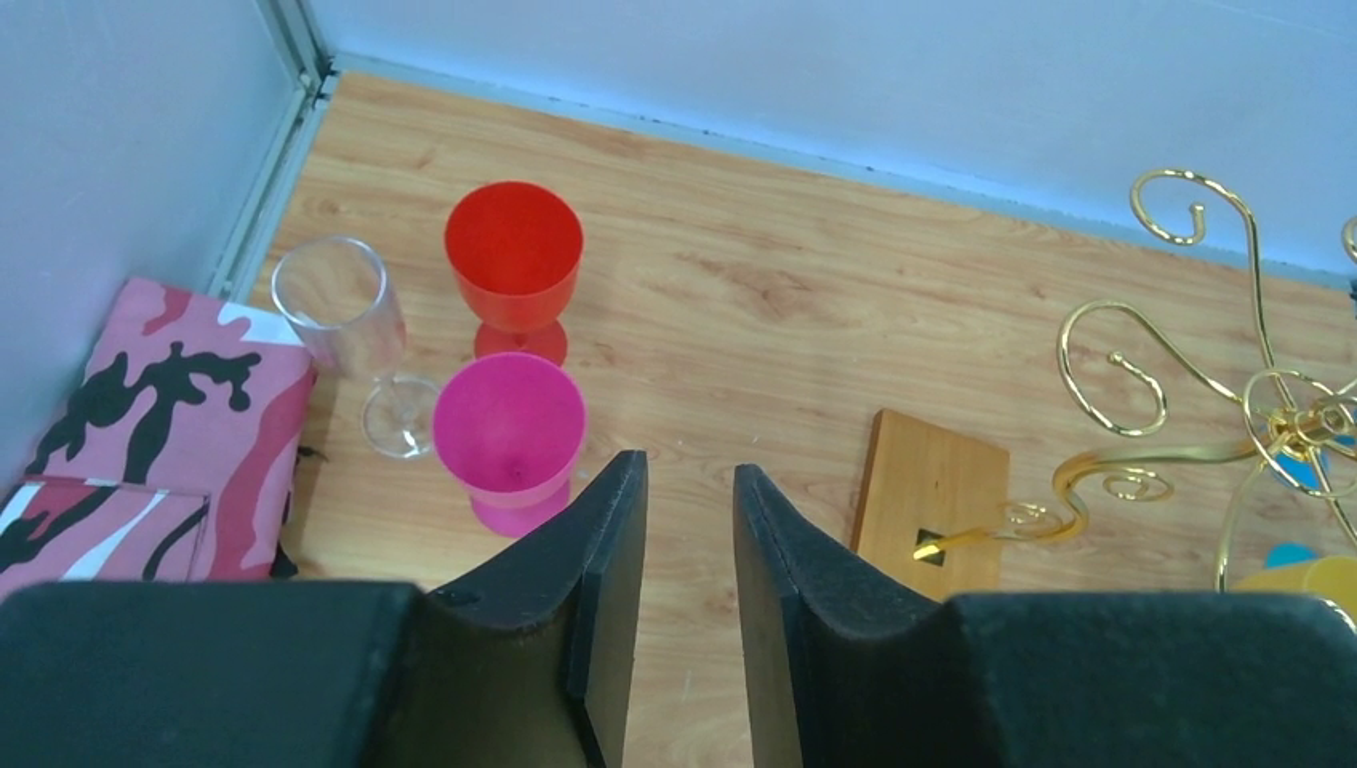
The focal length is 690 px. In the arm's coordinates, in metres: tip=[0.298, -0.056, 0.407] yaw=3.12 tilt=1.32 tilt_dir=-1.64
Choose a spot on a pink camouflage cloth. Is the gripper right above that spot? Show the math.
Pink camouflage cloth: pixel (148, 500)
Where the gripper would land: (591, 640)
Error right in the picture: about -0.281 m
Error up in the picture: about 0.063 m
Picture right, in the arm's axes = (cos(yaw), sin(yaw)) = (cos(3.12), sin(3.12)) = (-1.000, 0.022)
Picture up, in the arm's axes = (-sin(yaw), cos(yaw)) = (-0.022, -1.000)
Move = error right * picture right + error up * picture up = -0.281 * (-1.000, 0.022) + 0.063 * (-0.022, -1.000) = (0.280, -0.069) m
Goal = tip + move = (0.298, -0.056) + (0.280, -0.069) = (0.578, -0.125) m
Length of the move = sqrt(0.280^2 + (-0.069)^2) = 0.288 m
Lined up (within 0.02 m)? 0.288 >= 0.02, so no
